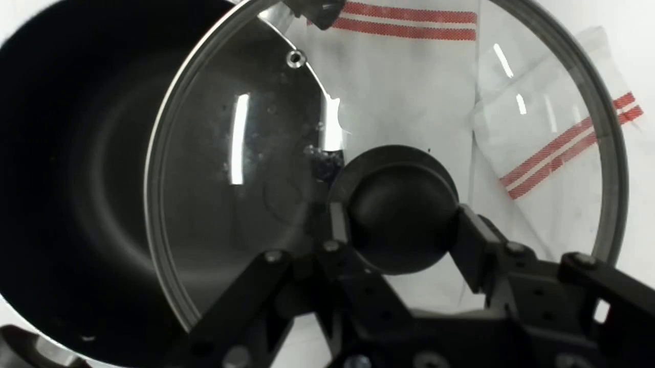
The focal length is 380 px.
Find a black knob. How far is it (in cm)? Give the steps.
Position in the image: (398, 201)
Edges: (373, 148), (426, 268)
Span in pixels = sqrt((426 - 373)^2 + (268 - 148)^2) = 131 px
Real span ≈ 5.7 cm
Depth = focal length * real span / span in pixels = 380 * 5.7 / 131 = 16.5 cm
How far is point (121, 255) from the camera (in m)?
0.34
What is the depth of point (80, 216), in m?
0.33
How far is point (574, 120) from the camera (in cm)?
34.8
